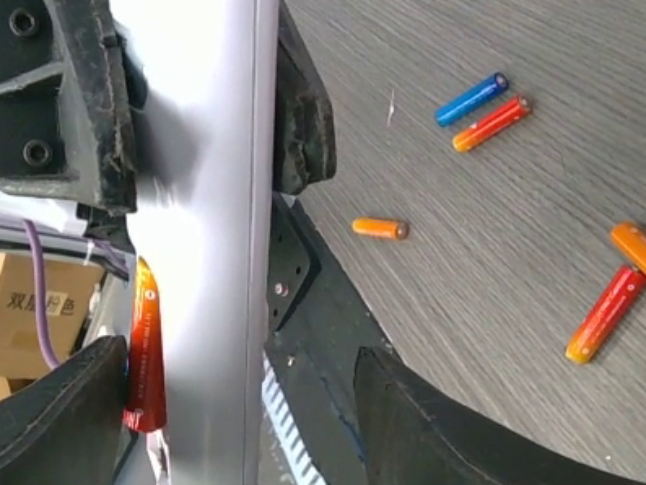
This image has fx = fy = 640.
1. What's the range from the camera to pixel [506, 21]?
13.5 inches from the camera.
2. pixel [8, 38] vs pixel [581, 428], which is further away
Pixel [581, 428], it's more distant.
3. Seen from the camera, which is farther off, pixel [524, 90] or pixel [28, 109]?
Farther: pixel [524, 90]
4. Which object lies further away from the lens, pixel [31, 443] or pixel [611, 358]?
Pixel [611, 358] is deeper.
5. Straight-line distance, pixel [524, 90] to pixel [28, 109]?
roughly 9.8 inches
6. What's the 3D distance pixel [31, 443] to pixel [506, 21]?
I'd say 12.8 inches.
